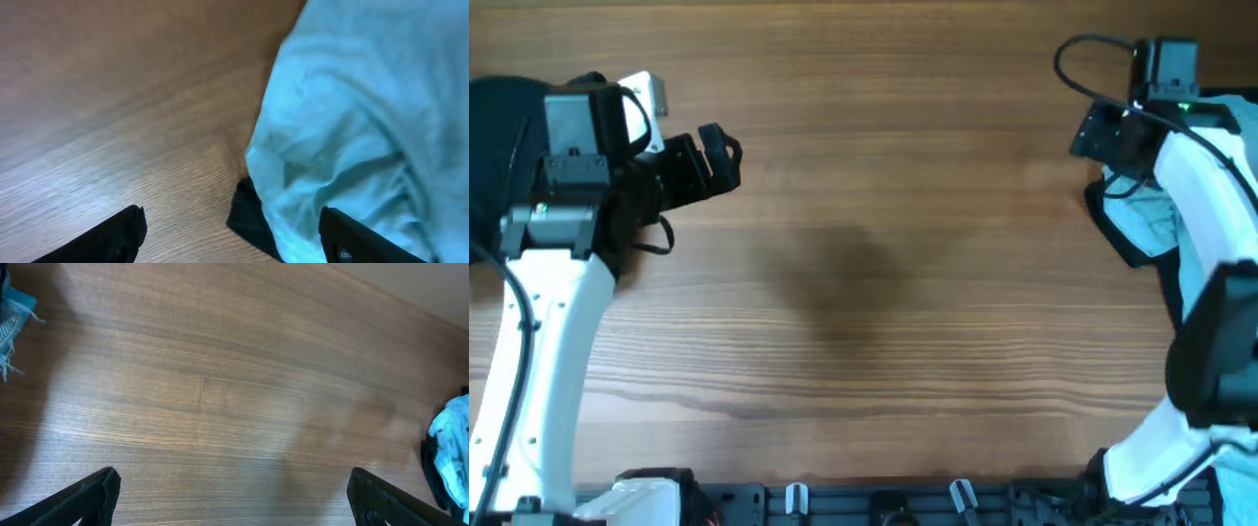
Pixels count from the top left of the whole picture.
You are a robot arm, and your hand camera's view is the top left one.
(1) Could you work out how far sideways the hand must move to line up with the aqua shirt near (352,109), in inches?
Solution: Roughly 3.6in right.
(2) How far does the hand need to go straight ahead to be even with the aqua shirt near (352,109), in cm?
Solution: Something like 10.0cm.
